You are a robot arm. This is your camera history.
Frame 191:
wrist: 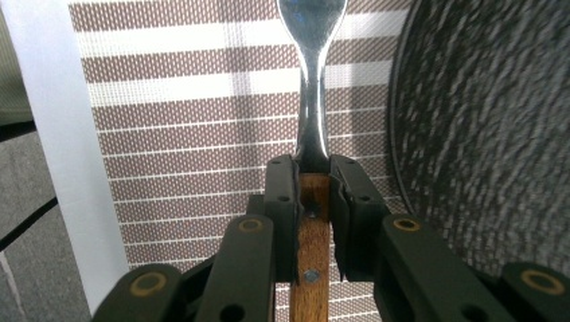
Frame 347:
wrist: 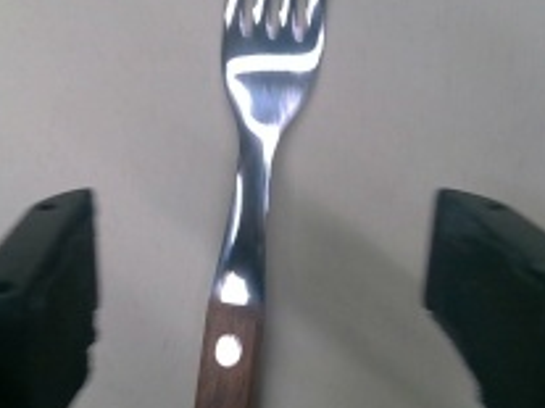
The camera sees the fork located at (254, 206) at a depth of 14.3 cm.
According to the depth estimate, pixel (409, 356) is 14.1 cm from the camera.
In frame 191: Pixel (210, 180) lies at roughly 15.6 cm from the camera.
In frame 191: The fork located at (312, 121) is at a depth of 9.8 cm.
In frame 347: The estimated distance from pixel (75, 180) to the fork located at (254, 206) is 4.9 cm.
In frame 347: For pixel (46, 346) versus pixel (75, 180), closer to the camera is pixel (46, 346).
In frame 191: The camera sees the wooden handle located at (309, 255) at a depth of 9.4 cm.
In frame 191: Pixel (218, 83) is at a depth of 14.3 cm.
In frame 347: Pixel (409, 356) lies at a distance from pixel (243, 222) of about 5.1 cm.
